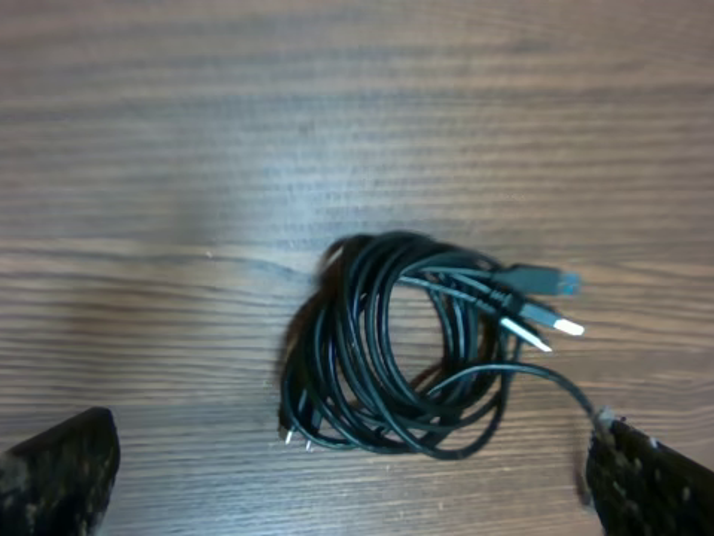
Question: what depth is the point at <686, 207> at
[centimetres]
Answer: Somewhere near 29.8 centimetres.

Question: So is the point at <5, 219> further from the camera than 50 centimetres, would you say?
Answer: no

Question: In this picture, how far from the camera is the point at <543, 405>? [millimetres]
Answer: About 272 millimetres from the camera.

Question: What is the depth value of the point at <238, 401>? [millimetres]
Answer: Roughly 227 millimetres from the viewpoint.

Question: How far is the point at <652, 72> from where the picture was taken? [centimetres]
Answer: Roughly 28.9 centimetres from the viewpoint.

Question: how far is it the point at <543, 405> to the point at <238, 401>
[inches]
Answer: Around 6.6 inches.

